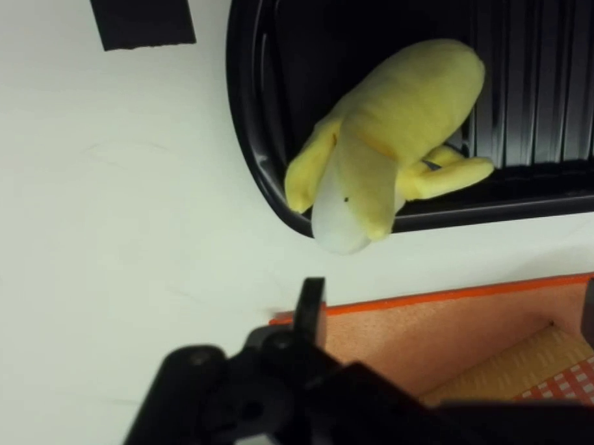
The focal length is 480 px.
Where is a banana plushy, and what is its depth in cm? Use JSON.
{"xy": [418, 97], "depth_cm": 22.2}
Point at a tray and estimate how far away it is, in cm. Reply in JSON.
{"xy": [565, 209], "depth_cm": 27.8}
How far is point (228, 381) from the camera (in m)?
0.11
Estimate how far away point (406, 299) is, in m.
0.33
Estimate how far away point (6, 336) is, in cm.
33.0
